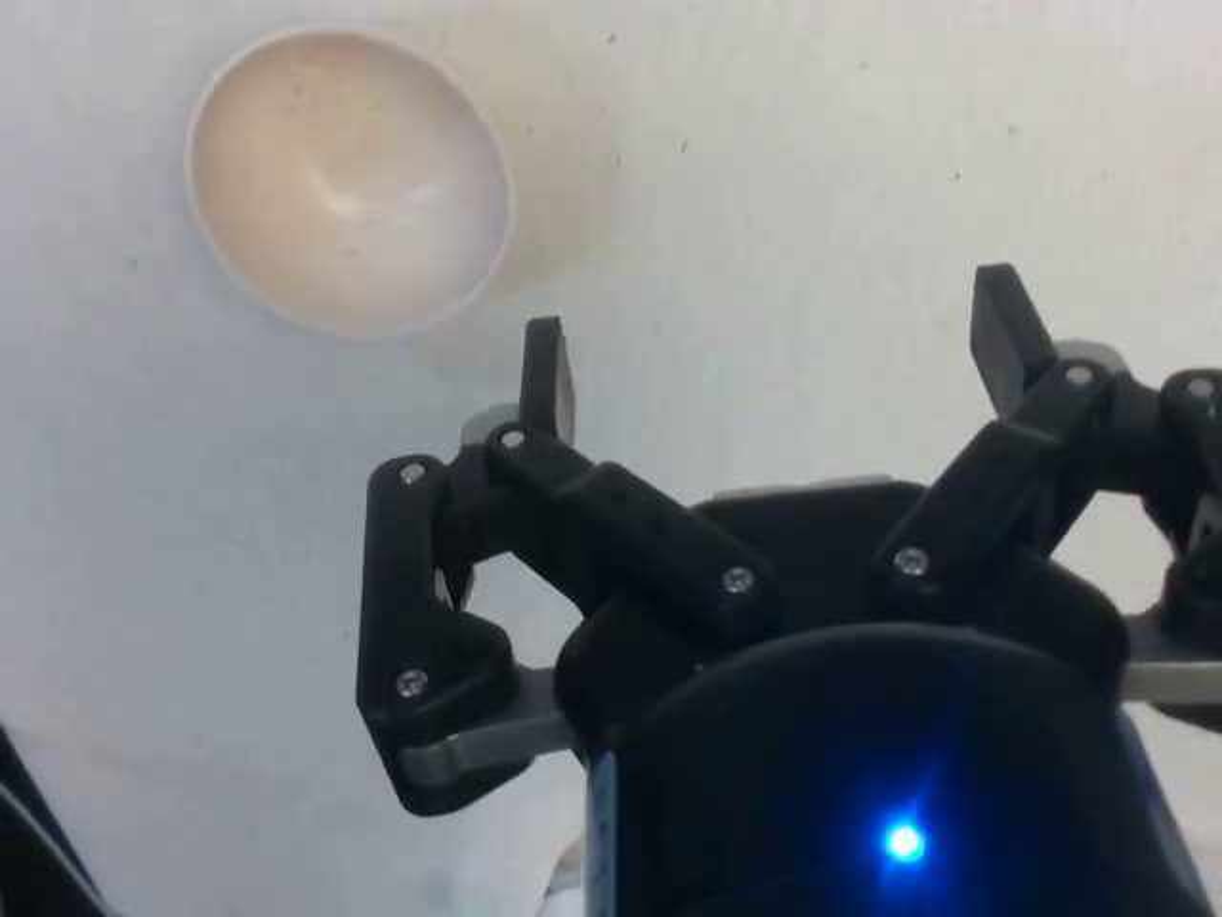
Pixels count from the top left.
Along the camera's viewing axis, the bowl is 48.3 centimeters out.
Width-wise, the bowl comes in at 11.5 centimeters.
